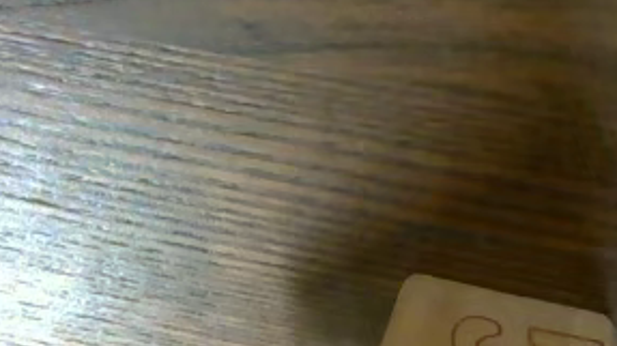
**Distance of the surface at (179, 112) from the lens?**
Somewhere near 10.1 cm.

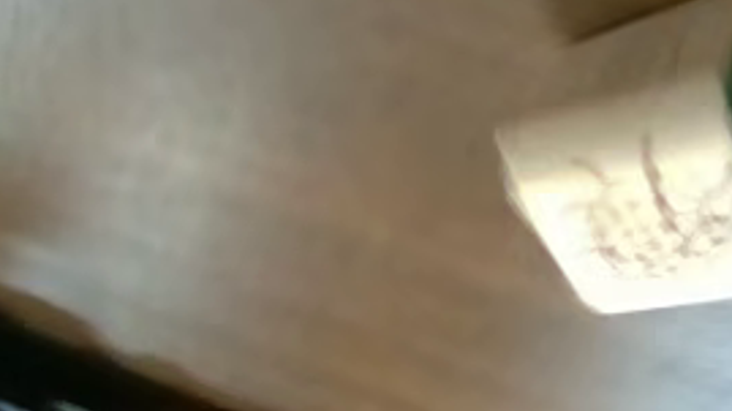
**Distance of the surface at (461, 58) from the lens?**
Somewhere near 15.1 cm.

